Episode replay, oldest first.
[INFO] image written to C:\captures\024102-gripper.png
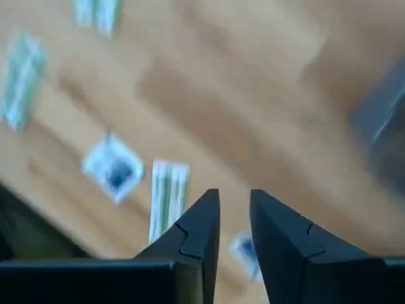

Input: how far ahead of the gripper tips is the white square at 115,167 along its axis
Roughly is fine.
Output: about 16 cm
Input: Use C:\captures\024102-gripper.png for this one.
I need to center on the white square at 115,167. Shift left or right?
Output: left
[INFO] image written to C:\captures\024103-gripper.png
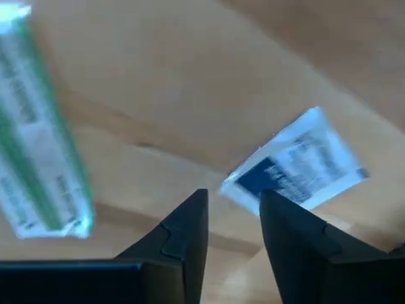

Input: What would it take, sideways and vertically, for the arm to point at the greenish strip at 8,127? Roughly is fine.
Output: 8 cm left, 3 cm up
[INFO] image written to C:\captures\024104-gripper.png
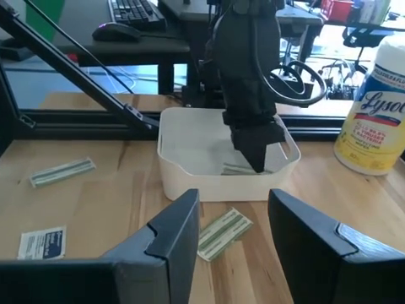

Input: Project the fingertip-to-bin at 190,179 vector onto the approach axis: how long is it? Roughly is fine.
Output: about 23 cm
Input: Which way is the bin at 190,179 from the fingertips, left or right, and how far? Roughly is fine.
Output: 4 cm left
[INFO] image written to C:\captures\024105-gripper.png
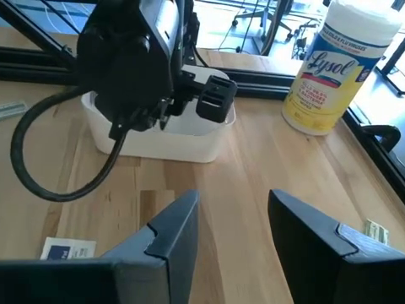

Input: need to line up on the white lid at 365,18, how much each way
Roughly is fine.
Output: 20 cm right, 10 cm up
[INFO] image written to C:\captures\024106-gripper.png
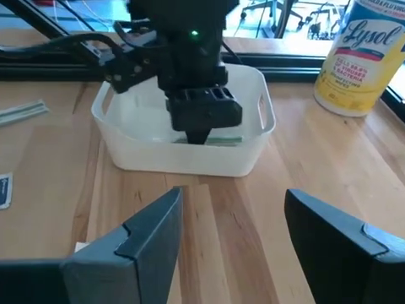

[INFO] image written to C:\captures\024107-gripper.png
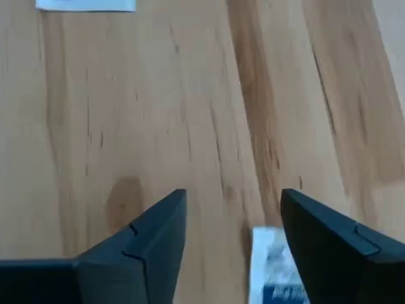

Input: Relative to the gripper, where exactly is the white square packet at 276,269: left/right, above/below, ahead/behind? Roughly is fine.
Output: 2 cm right, 4 cm down, 1 cm forward
